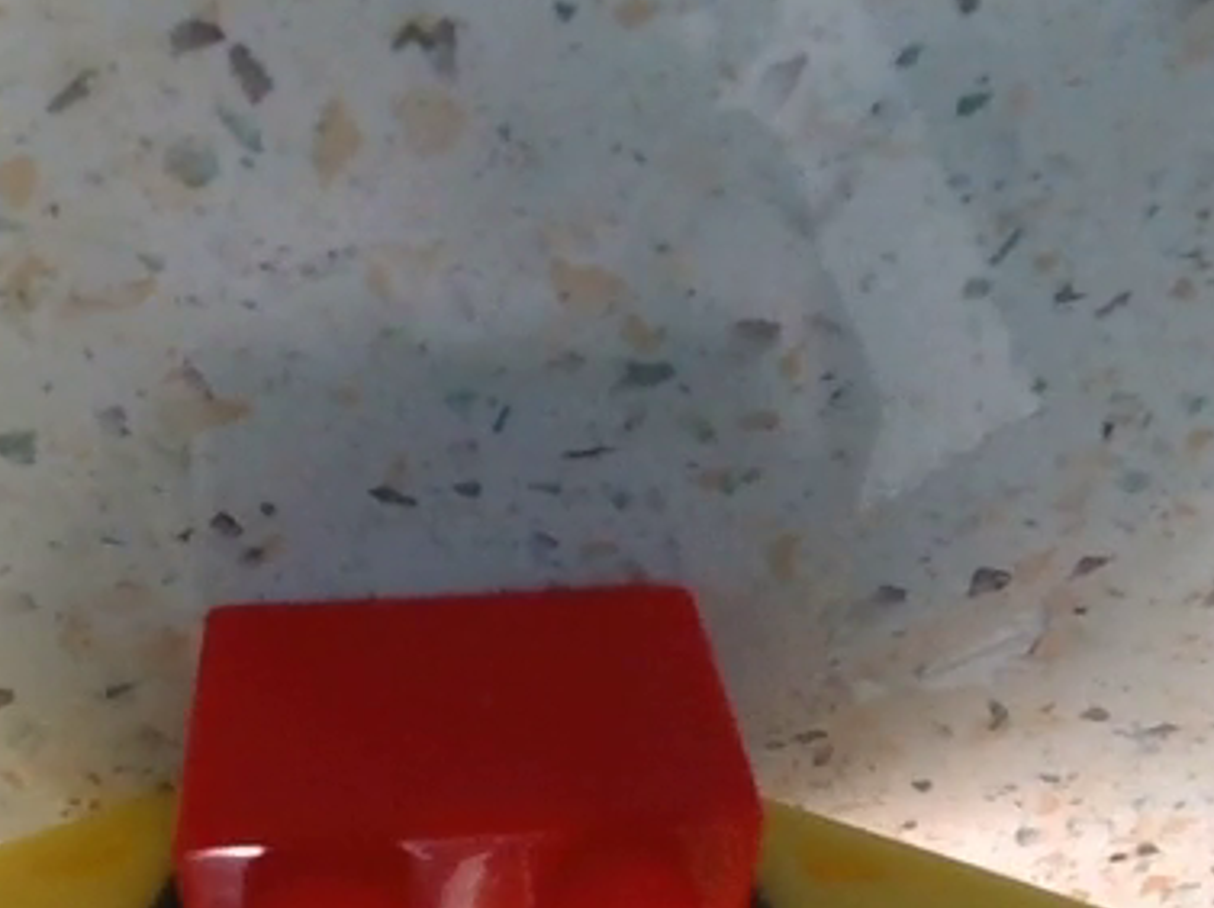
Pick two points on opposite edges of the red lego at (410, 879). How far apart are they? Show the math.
Physical size ≈ 3.1 cm
Opposite edges: (178, 879), (751, 879)
Size in pixels = 751 - 178 = 573 px
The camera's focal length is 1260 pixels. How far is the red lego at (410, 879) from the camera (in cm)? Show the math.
Distance = focal length * physical size / size in pixels = 1260 * 3.1 / 573 = 6.8 cm
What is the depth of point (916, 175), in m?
0.07
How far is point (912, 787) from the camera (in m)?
0.09
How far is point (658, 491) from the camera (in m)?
0.08
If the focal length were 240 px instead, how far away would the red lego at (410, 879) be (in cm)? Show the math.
Distance = focal length * physical size / size in pixels = 240 * 3.1 / 573 = 1.3 cm
